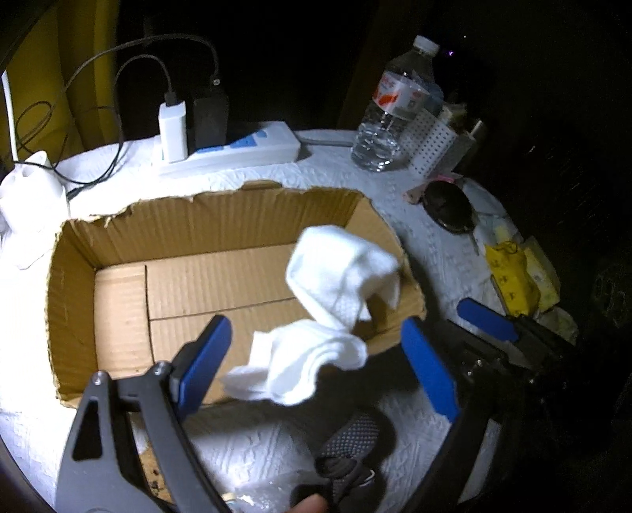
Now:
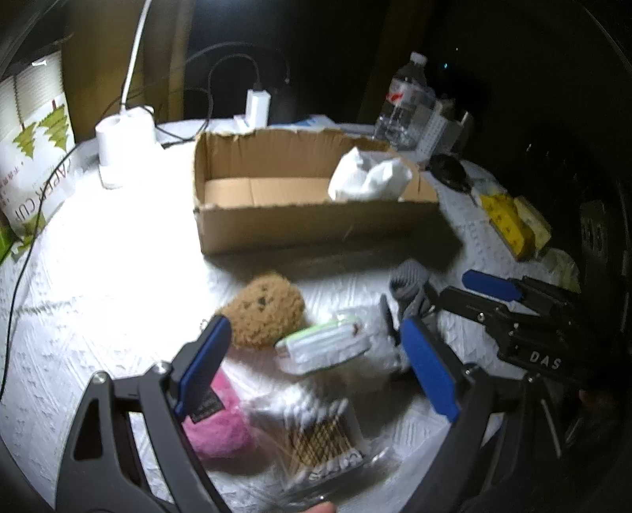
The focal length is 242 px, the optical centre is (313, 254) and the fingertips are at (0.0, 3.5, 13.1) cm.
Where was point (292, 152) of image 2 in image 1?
[195, 223]
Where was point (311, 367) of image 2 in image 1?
out of view
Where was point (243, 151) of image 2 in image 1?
[124, 233]
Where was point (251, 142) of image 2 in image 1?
[130, 221]
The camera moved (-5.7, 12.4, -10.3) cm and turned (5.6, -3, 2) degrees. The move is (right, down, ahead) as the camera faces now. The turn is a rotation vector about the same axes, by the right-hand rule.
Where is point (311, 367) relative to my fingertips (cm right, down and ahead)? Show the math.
Match in image 1: out of view, so can't triangulate
Estimated depth ~ 11.7 cm
Right of the camera ~ -0.1 cm
Down from the camera ~ 5.9 cm
Offset = (right, down, depth) - fingertips = (-0.1, 5.9, 11.7) - (0.0, 3.5, 13.1) = (-0.1, 2.4, -1.4) cm
Would the fingertips close on that exact spot? no
